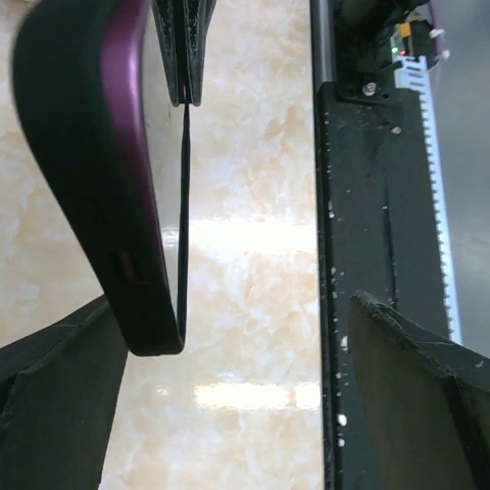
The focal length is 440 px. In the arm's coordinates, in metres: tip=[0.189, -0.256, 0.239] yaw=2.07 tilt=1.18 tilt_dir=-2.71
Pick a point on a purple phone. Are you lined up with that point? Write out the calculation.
Purple phone: at (103, 125)
Going straight down, the gripper lands at: (188, 351)
Error right in the image ~ -0.033 m
Error up in the image ~ 0.003 m
Image right, in the arm's axes = (cos(yaw), sin(yaw)) = (cos(2.07), sin(2.07)) = (-0.479, 0.878)
Image up, in the arm's axes = (-sin(yaw), cos(yaw)) = (-0.878, -0.479)
Move = error right * image right + error up * image up = -0.033 * (-0.479, 0.878) + 0.003 * (-0.878, -0.479) = (0.013, -0.030) m
Goal = tip + move = (0.189, -0.256) + (0.013, -0.030) = (0.202, -0.286) m
Length of the move = sqrt(0.013**2 + (-0.030)**2) = 0.033 m
Lined up (within 0.02 m)? 0.033 >= 0.02, so no
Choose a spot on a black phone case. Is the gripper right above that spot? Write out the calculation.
Black phone case: at (61, 106)
Going straight down, the gripper lands at: (188, 351)
Error right in the image ~ -0.038 m
Error up in the image ~ 0.004 m
Image right, in the arm's axes = (cos(yaw), sin(yaw)) = (cos(2.07), sin(2.07)) = (-0.479, 0.878)
Image up, in the arm's axes = (-sin(yaw), cos(yaw)) = (-0.878, -0.479)
Move = error right * image right + error up * image up = -0.038 * (-0.479, 0.878) + 0.004 * (-0.878, -0.479) = (0.015, -0.035) m
Goal = tip + move = (0.189, -0.256) + (0.015, -0.035) = (0.204, -0.291) m
Length of the move = sqrt(0.015**2 + (-0.035)**2) = 0.038 m
Lined up (within 0.02 m)? 0.038 >= 0.02, so no
